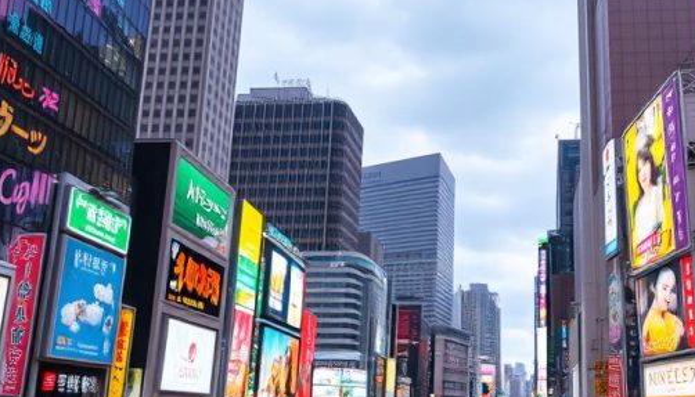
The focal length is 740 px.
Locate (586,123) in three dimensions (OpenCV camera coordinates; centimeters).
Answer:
(2436, -763, 7337)

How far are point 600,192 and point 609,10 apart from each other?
15565 millimetres

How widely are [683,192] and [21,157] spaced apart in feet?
105

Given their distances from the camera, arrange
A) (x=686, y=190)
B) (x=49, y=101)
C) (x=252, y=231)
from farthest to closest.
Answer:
(x=252, y=231)
(x=49, y=101)
(x=686, y=190)

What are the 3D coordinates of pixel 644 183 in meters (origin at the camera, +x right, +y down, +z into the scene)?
(14.42, -0.76, 34.47)

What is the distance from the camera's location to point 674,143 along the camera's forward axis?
101 ft

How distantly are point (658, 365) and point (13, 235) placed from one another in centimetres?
3144

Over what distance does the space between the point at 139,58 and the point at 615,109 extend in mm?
36351

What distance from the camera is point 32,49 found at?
42111mm

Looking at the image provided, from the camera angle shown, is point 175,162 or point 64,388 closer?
point 64,388

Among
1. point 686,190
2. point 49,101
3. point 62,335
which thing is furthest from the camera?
point 49,101

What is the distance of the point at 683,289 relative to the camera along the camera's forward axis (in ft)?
95.9

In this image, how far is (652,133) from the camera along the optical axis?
3363cm

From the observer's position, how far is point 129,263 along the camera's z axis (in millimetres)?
45964

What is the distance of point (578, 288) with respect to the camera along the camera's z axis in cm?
7642

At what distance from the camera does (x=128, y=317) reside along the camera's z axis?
42719mm

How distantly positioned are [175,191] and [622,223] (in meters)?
27.2

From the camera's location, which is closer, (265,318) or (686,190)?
(686,190)

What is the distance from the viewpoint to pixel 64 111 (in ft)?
146

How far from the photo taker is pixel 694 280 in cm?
2834

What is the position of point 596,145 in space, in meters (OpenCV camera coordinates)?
(23.60, -5.01, 68.11)

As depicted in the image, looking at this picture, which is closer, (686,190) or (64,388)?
(686,190)

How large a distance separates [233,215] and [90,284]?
19.5 metres
